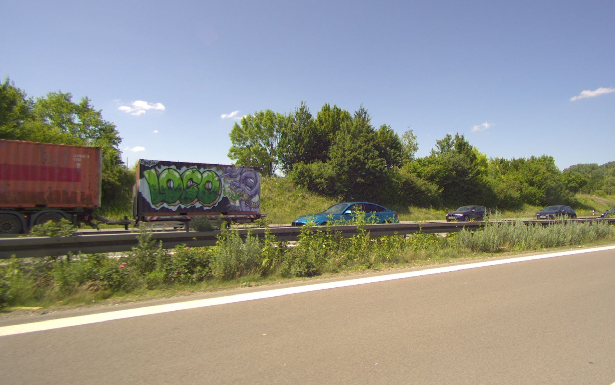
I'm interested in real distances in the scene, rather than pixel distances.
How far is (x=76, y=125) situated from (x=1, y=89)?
27.6 ft

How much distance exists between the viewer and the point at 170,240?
20.3 feet

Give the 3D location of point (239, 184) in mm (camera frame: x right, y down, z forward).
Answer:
(-3660, -431, 18030)

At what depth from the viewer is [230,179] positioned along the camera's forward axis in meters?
17.8

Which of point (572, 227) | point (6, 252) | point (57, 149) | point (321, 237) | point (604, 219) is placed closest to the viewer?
point (6, 252)

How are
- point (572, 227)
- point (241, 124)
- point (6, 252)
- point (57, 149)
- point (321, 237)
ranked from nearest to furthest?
point (6, 252) < point (321, 237) < point (572, 227) < point (57, 149) < point (241, 124)

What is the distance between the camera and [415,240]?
9.27m

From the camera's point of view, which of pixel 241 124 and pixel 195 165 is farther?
pixel 241 124

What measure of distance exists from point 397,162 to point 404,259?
4385cm

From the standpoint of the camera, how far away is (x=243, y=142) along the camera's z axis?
4180 centimetres

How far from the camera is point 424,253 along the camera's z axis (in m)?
8.54

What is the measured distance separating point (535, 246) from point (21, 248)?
12764 mm

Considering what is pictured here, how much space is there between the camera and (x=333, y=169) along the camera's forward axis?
36482 millimetres

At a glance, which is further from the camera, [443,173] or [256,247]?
[443,173]

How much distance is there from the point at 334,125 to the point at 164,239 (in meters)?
37.8

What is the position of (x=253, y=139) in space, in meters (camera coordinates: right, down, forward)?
(-6.98, -6.62, 43.31)

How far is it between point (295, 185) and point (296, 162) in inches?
104

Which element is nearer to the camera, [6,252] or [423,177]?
[6,252]

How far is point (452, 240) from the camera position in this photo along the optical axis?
31.9ft

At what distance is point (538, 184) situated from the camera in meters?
56.3

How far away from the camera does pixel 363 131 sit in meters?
38.3

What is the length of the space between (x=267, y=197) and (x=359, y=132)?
22088 mm

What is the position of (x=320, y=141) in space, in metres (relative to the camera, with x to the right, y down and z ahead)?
(1.92, -7.12, 48.44)
